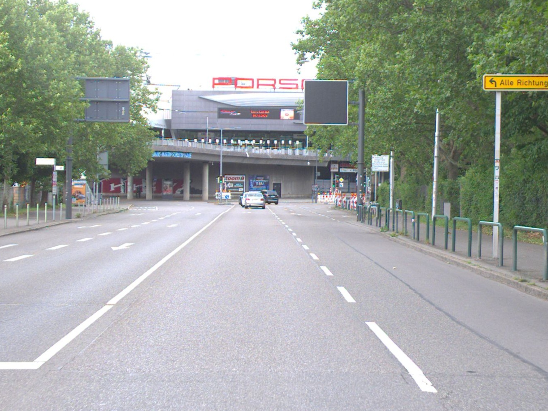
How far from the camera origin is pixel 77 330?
15265 millimetres

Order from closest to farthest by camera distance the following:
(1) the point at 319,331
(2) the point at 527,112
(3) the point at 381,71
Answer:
(1) the point at 319,331 < (2) the point at 527,112 < (3) the point at 381,71

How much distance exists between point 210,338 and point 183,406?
4548 millimetres

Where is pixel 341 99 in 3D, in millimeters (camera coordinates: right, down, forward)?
(3632, -5691, 76310)

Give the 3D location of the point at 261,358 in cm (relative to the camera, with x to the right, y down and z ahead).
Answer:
(-12, 138, 1284)

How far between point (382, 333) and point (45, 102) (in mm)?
57895

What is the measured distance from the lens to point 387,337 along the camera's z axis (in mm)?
15078

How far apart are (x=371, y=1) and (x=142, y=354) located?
120 ft

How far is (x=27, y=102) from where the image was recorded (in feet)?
249

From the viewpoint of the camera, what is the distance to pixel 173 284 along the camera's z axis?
22582 millimetres

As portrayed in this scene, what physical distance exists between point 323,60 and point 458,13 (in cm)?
3148

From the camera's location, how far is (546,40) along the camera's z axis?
33.3 meters

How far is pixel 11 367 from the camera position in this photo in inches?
474

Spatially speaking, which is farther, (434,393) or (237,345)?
(237,345)

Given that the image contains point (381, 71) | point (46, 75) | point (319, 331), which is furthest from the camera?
point (381, 71)

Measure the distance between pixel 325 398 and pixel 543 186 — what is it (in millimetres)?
38820

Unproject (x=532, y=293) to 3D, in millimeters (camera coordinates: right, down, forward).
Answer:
(4156, 1400, 22568)

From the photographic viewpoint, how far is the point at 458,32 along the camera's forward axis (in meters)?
45.2

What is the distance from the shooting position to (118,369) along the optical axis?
468 inches

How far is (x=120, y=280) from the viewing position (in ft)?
77.3

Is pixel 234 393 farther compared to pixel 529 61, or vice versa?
pixel 529 61

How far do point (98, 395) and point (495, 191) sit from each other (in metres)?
48.8

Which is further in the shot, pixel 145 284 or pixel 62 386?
pixel 145 284
